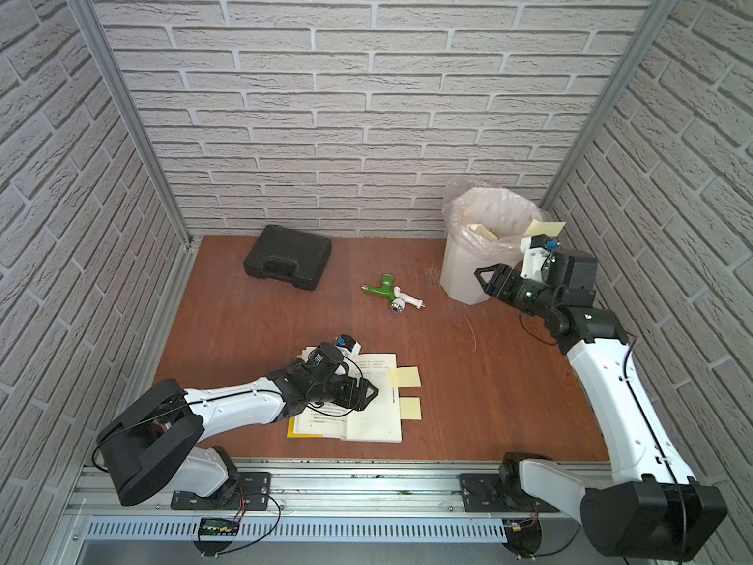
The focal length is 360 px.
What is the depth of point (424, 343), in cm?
99.1
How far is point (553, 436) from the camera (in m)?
0.84
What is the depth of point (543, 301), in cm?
61.0
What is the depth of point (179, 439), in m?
0.43
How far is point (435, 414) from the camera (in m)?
0.86
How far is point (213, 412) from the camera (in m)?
0.48
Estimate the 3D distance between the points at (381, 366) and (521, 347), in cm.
40.0
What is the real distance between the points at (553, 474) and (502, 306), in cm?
55.2
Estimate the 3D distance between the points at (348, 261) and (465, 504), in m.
0.73
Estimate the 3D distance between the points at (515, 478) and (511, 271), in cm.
38.6
